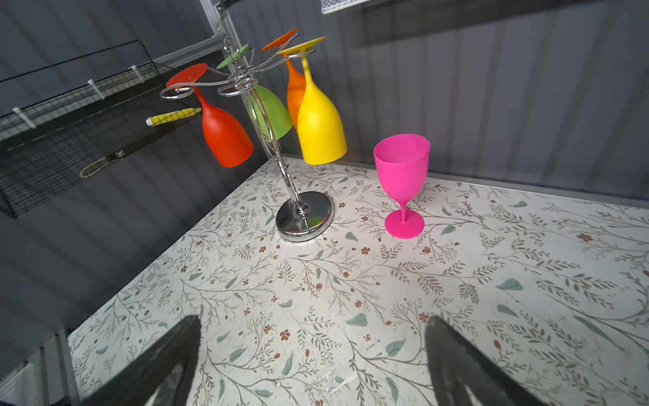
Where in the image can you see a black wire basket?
(70, 140)

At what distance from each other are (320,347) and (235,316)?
17.5cm

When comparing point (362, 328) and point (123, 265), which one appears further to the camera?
point (123, 265)

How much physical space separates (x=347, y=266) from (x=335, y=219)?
0.414 feet

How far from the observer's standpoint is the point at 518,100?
39.8cm

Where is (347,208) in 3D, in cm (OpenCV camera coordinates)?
(8.4, 2.3, 54.8)

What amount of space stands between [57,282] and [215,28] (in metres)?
0.722

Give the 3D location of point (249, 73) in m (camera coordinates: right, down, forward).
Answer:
(-0.102, -0.188, 0.367)

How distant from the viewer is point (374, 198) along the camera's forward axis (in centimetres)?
54.4

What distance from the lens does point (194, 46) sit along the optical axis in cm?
62.1

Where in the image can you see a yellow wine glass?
[319,129]

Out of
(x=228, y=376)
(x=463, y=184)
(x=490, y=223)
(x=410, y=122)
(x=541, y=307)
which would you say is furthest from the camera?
(x=410, y=122)

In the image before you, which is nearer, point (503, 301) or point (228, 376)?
point (503, 301)

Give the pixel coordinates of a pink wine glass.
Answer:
(402,165)

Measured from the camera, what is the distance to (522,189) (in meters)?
0.448

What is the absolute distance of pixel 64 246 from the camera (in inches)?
20.22

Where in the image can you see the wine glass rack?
[304,215]

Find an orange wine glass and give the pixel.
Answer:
(294, 91)

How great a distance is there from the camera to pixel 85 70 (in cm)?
48.5

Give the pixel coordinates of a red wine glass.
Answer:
[225, 137]

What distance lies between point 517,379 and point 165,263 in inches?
27.91

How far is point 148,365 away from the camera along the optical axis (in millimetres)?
65

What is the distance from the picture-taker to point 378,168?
37.4cm
